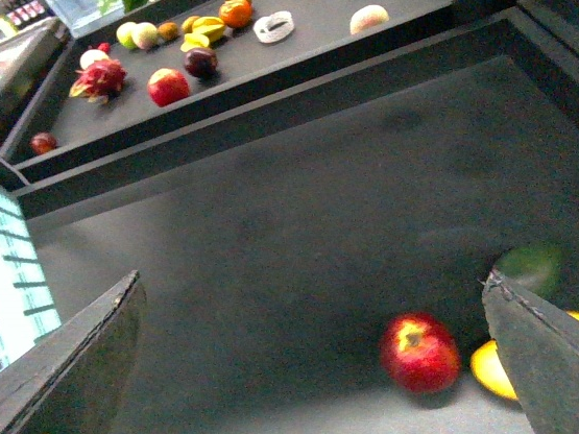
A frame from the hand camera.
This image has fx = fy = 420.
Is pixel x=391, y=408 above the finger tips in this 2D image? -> No.
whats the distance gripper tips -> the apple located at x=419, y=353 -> Distance is 34.7 centimetres.
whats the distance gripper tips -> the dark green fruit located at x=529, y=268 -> Distance is 41.8 centimetres.
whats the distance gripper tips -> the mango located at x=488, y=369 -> Distance is 39.5 centimetres.
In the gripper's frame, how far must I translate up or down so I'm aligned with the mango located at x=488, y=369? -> Move 28.4 centimetres down.
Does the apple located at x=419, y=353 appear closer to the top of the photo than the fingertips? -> No.
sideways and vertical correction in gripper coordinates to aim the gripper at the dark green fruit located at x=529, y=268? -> Go 25.6 centimetres right and 21.4 centimetres down.
